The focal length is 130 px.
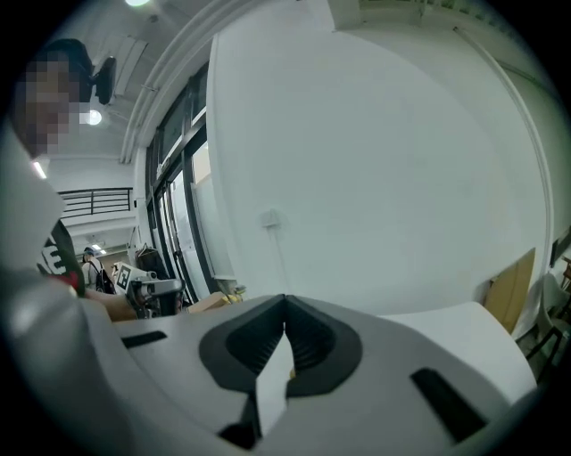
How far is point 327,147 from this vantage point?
534 mm

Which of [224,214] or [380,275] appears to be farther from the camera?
[224,214]

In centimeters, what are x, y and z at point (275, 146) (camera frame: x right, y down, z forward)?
(-6.8, -42.4, 63.5)

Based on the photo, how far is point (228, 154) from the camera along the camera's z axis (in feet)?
2.53

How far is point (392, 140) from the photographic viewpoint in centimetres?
41.7

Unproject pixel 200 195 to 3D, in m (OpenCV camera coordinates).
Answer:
(-1.082, -0.402, 1.465)

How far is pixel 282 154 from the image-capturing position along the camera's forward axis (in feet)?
2.05

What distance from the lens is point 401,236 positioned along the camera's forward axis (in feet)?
1.51

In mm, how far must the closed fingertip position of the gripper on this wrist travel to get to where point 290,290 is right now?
678

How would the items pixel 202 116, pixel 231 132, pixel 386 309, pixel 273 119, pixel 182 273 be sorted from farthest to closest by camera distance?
pixel 182 273, pixel 202 116, pixel 231 132, pixel 273 119, pixel 386 309

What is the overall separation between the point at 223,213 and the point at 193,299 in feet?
6.67

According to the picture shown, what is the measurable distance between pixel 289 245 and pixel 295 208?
0.614ft

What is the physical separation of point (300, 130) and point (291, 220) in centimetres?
44.8

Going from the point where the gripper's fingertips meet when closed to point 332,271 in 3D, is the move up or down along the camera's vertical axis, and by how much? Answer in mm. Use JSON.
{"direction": "down", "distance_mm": 150}

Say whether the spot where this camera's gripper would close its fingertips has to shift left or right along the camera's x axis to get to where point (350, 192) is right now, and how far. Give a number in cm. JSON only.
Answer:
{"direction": "right", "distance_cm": 26.5}

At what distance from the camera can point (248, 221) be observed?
768 millimetres

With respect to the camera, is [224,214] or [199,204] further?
[199,204]

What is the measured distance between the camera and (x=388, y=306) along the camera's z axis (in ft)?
1.64

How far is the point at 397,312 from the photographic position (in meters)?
0.48

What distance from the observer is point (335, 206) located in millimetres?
561

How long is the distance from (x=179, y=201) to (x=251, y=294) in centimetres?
179.3

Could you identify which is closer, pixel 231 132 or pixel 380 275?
pixel 380 275

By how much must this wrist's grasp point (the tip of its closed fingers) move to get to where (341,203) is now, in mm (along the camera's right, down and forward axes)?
(232, -158, 441)

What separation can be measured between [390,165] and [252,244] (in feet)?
2.61

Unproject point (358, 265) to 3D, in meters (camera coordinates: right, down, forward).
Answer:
(0.309, 0.167, 0.548)

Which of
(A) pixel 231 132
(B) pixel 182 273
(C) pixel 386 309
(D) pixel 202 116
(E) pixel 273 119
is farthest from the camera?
(B) pixel 182 273

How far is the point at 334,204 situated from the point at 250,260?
58.1 cm
